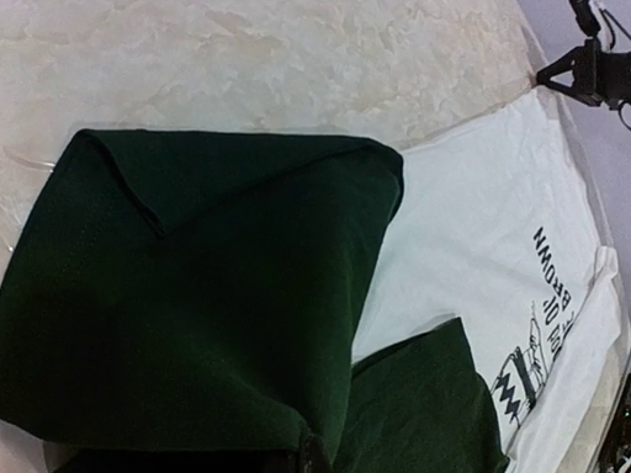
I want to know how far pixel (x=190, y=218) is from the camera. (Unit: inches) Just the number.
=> 7.3
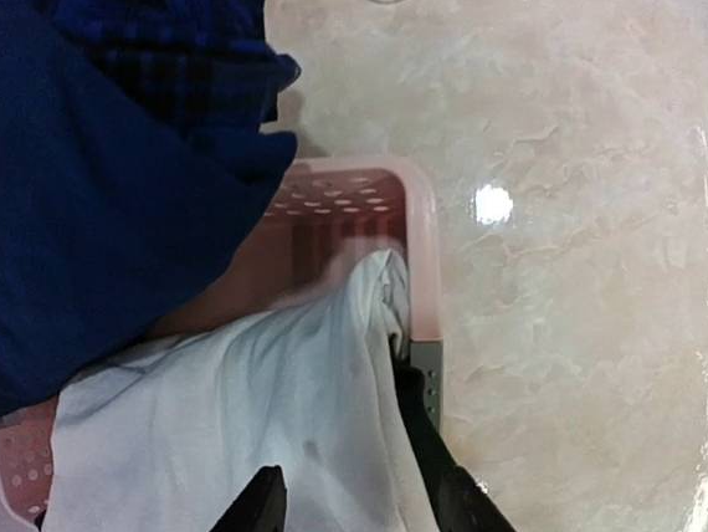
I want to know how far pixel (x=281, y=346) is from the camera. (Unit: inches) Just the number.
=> 6.8
